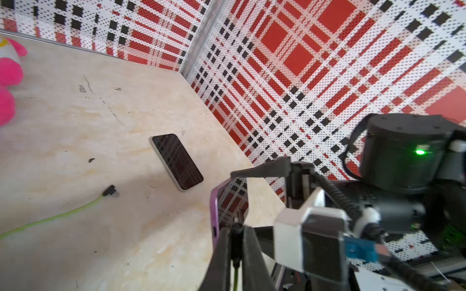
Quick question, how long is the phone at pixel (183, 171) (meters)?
around 0.147m
